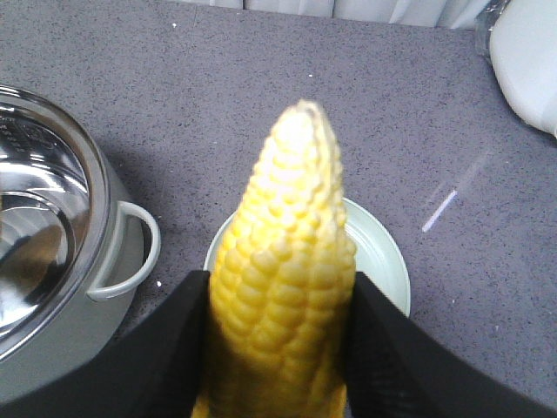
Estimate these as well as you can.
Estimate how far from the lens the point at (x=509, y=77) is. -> About 495 mm.
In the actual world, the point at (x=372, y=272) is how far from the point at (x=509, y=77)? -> About 284 mm.
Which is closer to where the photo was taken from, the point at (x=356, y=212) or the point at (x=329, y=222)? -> The point at (x=329, y=222).
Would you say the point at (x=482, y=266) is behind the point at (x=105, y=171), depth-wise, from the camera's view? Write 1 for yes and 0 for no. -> 1
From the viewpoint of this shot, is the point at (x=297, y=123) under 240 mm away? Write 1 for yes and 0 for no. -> 1
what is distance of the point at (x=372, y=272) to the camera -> About 415 mm.
